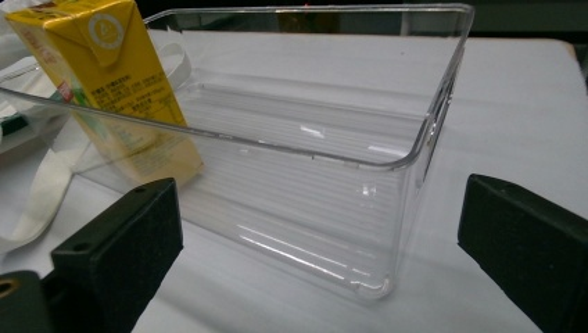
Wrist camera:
Measured from the camera, the surface at (29, 217) is 0.208 m away.
From the lens, the surface at (154, 20) is about 0.267 m away.
Looking at the surface at (296, 267) and the surface at (448, 125), the one further back is the surface at (448, 125).
The distance of the surface at (370, 107) from the surface at (29, 217) is about 0.269 m.
The depth of the surface at (370, 107) is 0.259 m.
